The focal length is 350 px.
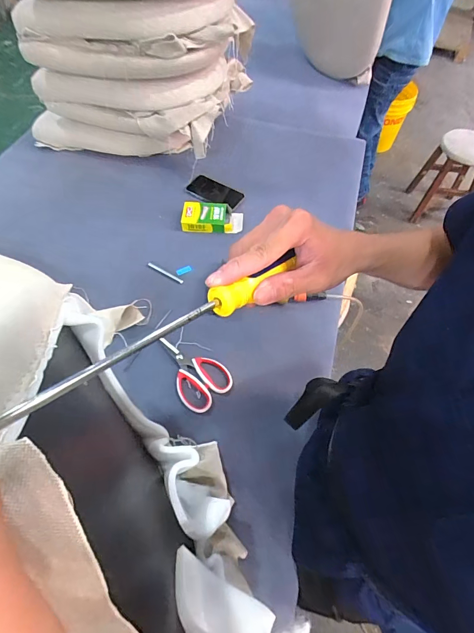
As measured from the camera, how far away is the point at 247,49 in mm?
993

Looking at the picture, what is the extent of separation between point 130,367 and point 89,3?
31.10 inches

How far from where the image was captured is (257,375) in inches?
28.72

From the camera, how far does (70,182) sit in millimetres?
1019

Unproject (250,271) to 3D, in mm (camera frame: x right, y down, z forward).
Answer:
(11, -34, 261)

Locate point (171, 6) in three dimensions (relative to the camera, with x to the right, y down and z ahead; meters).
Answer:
(-0.141, -0.666, 0.715)

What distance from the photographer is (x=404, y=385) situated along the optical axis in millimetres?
333

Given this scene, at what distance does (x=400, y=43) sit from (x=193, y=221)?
1.037 m

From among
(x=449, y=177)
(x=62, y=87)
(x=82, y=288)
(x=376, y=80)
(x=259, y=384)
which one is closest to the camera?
(x=259, y=384)

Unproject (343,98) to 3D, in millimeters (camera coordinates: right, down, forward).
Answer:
(396, -809, 1231)

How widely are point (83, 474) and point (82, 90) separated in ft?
3.089

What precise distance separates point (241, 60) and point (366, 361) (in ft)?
3.959

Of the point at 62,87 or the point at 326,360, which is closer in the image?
the point at 326,360

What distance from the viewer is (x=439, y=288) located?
1.111 ft

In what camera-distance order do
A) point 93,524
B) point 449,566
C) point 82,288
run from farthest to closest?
point 82,288 > point 93,524 > point 449,566

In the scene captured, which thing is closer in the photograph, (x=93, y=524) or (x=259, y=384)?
(x=93, y=524)

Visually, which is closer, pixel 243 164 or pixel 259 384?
pixel 259 384

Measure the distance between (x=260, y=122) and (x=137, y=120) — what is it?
39.8cm

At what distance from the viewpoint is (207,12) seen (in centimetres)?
74.0

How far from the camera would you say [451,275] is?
32.3cm

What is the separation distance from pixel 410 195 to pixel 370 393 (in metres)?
1.899

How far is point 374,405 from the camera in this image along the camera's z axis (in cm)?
37.6

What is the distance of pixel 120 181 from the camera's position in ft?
3.262
